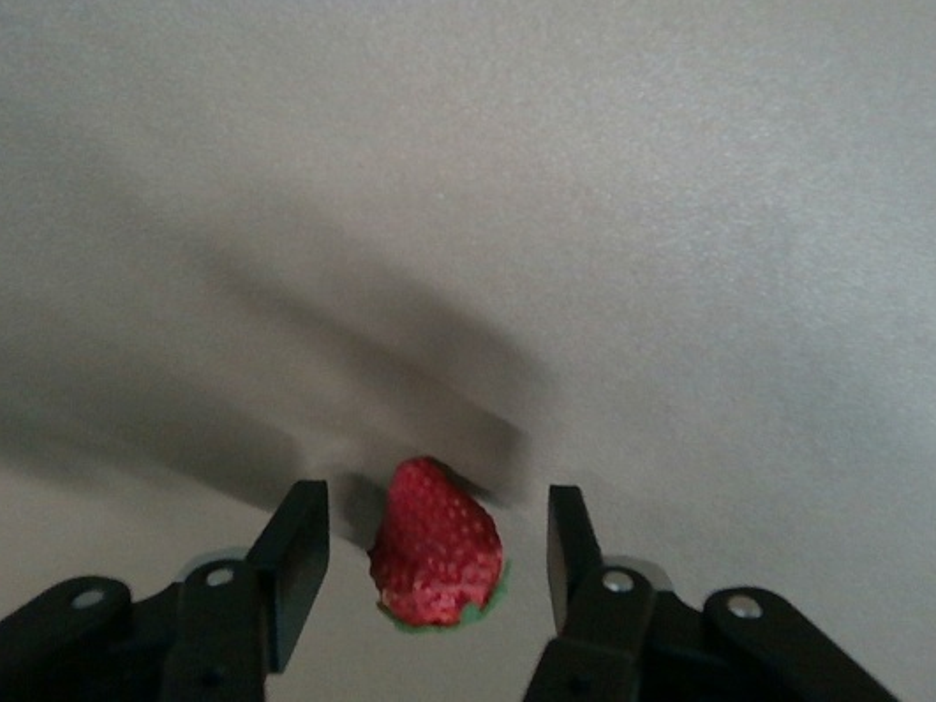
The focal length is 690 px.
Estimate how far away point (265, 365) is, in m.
0.152
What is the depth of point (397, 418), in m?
0.159
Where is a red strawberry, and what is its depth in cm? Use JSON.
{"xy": [436, 552], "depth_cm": 14.6}
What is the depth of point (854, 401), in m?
0.168
